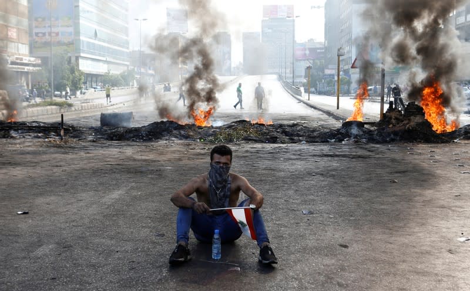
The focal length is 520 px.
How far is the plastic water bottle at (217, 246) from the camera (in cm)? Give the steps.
Opposite edges: (216, 229), (216, 260)
Real span: about 26.2 cm
Apparent span = 260 - 229 = 31 px
Distance = focal length * real span / apparent span = 520 * 26.2 / 31 = 439.5 cm
